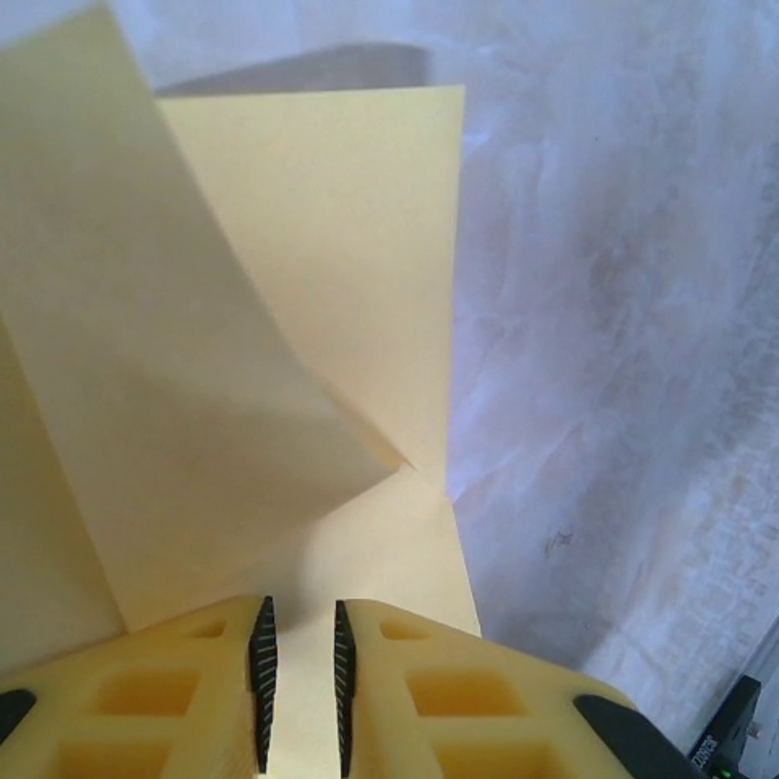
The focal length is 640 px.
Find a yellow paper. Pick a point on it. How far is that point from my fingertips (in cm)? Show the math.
Where the fingertips would meet: at (303, 628), depth ≈ 9.4 cm
Yellow paper: at (202, 445), depth ≈ 7.9 cm
Ahead = object depth - fingertip depth = 7.9 - 9.4 = -1.5 cm
Right of the fingertips ≈ -1.3 cm
Down from the fingertips ≈ -2.8 cm
Straight-line distance = √(ahead² + right² + down²) = √((-1.5)² + (-1.3)² + (-2.8)²) = 3.4 cm
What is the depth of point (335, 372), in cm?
9.2
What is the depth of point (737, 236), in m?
0.194
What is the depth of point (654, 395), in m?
0.180
